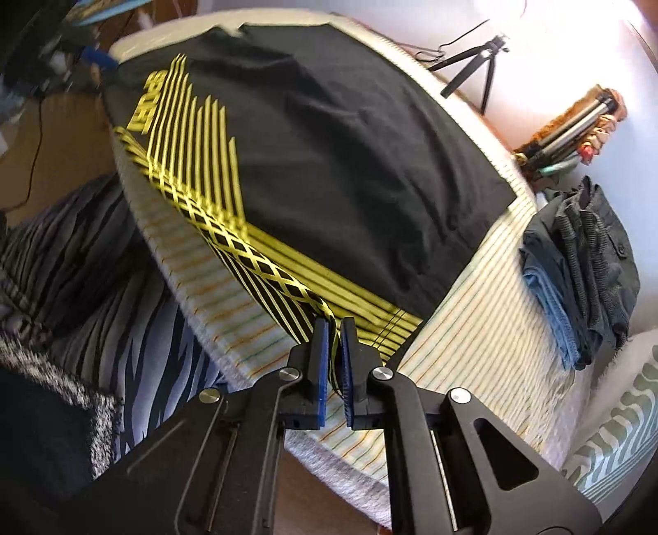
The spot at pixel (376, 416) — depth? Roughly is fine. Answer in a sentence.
Looking through the camera, the spot at pixel (376, 416) is about 7 cm away.
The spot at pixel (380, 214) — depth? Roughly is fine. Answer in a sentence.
Looking through the camera, the spot at pixel (380, 214) is about 18 cm away.
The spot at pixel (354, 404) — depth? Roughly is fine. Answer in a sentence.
Looking through the camera, the spot at pixel (354, 404) is about 7 cm away.
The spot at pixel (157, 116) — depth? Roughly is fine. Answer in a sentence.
Looking through the camera, the spot at pixel (157, 116) is about 15 cm away.
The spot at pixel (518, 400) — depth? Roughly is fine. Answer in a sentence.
Looking through the camera, the spot at pixel (518, 400) is about 18 cm away.
